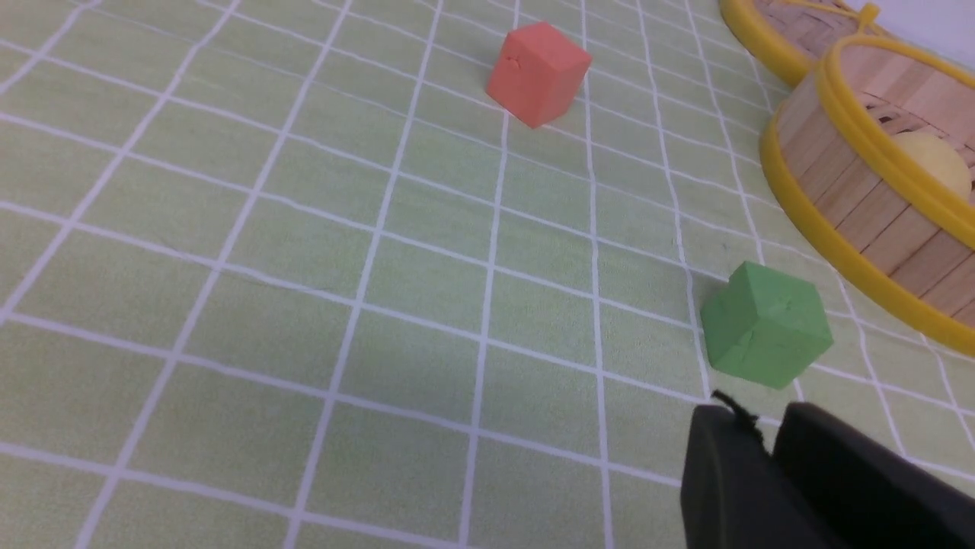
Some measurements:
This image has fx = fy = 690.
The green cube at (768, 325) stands 34 mm high.
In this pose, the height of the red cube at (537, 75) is 36 mm.
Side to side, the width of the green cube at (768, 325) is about 53 mm.
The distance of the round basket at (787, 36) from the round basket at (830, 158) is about 218 mm.
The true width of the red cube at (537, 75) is 46 mm.
